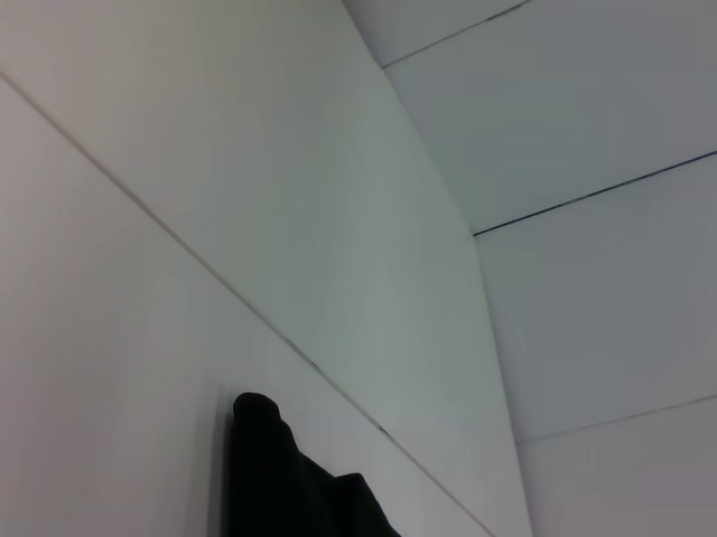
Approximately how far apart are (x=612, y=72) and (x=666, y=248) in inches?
10.89

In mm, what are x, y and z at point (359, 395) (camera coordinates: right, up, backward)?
(6, -92, -512)

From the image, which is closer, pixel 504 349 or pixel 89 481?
pixel 89 481

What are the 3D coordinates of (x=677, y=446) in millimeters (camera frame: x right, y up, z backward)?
(416, -223, -879)

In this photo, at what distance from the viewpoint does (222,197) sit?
0.41 m

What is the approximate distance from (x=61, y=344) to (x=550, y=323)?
0.90 m

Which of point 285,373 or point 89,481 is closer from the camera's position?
point 89,481

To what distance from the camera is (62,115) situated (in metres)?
0.30

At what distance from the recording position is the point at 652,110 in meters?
1.00

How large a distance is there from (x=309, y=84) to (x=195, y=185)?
0.28 metres

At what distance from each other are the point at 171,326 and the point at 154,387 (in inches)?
1.40

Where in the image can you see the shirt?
[281,482]

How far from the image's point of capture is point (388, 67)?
92.8cm

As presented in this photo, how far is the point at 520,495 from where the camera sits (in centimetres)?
90.2

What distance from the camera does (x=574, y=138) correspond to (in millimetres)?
1038

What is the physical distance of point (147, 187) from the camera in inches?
13.61

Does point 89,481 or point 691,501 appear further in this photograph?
point 691,501

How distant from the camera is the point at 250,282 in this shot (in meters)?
0.41
